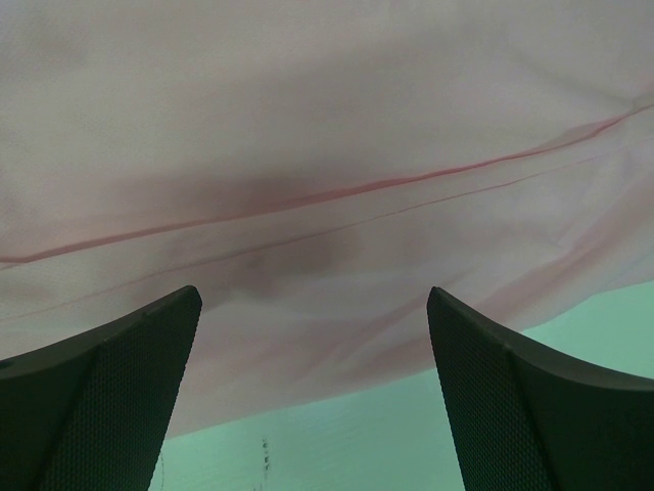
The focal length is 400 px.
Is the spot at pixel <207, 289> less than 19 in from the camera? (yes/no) yes
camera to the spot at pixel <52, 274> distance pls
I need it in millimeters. The spot at pixel <52, 274> sits about 181 mm away.
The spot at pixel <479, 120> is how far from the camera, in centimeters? The spot at pixel <479, 120> sits about 20.2 cm away.
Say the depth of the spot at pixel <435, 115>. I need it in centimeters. It's about 19.8 cm away.
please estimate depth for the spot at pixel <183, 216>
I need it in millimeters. The camera is 186 mm from the spot at pixel <183, 216>.
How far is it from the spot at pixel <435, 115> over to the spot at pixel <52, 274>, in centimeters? Somewhere around 19.6 cm.
